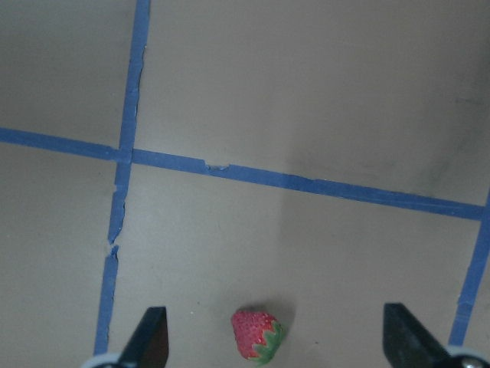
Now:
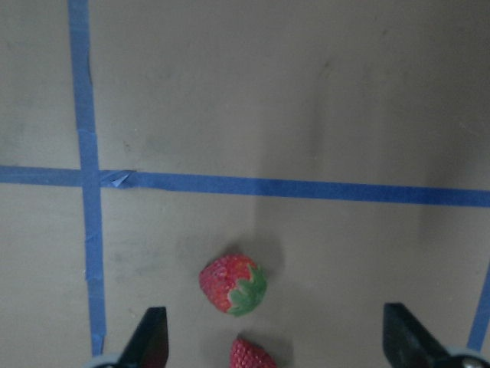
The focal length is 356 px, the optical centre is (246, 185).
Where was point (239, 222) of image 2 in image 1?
out of view
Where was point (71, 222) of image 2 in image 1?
[460, 250]
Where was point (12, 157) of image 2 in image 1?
[428, 189]
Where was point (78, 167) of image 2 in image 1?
[481, 204]
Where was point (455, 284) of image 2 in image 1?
out of view
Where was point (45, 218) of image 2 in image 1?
[438, 244]
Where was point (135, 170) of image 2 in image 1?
out of view
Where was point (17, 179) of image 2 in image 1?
[426, 208]
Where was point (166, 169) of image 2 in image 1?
out of view
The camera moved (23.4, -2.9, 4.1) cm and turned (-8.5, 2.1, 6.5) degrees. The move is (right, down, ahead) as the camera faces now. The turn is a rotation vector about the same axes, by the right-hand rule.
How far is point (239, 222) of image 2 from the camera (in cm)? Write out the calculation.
Match in image 1: out of view, so can't triangulate
Depth by eye ≈ 20.2 cm
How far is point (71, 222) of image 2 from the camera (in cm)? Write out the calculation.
Match in image 1: (460, 250)
Lens distortion: small
Without the rotation = (460, 250) rotated by (8.5, -2.1, -6.5) degrees = (443, 173)
Parallax in x = 443 - 71 = 372 px
Pixels from centre = 443 - 246 = 197 px
Depth = (focal length * move right - pixels from centre * move ahead) / parallax = (356 * 23.4 - 197 * 4.1) / 372 = (8330.4 - 807.7) / 372 = 7522.7 / 372 = 20.2 cm
